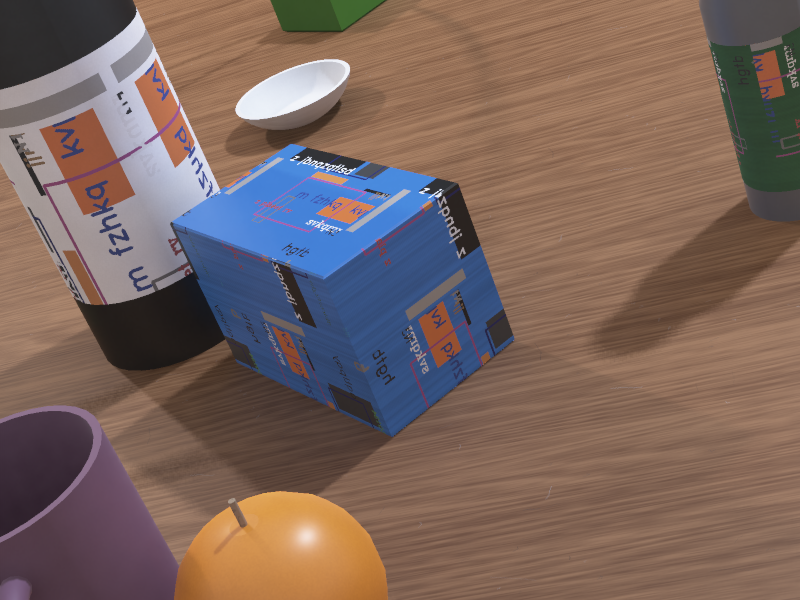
Depth estimate for the box at (347, 282), please. (Unit: centimeters)

The camera is 54.7 centimeters from the box at (347, 282).

Give me the range from the camera to point (307, 410). (Unit: centimeters)

61.7 centimeters.

Report the depth value at point (749, 21). (Unit: centimeters)

The depth is 56.6 centimeters.

The bowl at (294, 95) — depth? (Unit: centimeters)

It's about 93.2 centimeters away.

Give an estimate of the distance between the bowl at (294, 95) and the box at (347, 282). (Unit: centimeters)

I get 40.9 centimeters.

Answer this for the image: point (26, 501) closer to the camera than point (550, 200)?

Yes

